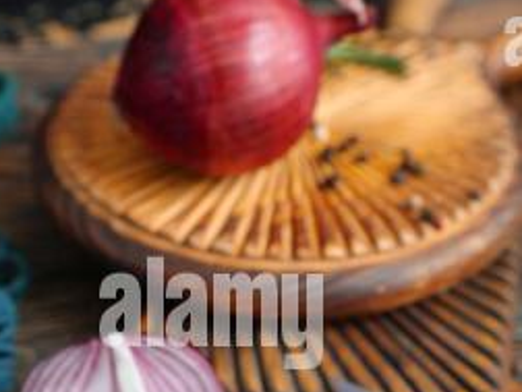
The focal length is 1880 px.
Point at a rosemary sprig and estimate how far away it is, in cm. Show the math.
Location: (365, 57)
Endpoints: (328, 50), (404, 67)
Size in pixels = √((404 − 328)² + (67 − 50)²) = 78 px
Actual size ≈ 3.0 cm
Distance from the camera = focal length × actual size / size in pixels = 1880 × 3.0 / 78 = 72.3 cm
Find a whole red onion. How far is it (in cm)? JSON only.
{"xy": [226, 67], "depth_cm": 63.4}
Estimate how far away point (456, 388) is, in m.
0.618
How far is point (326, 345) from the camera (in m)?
0.639
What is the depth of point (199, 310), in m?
0.641
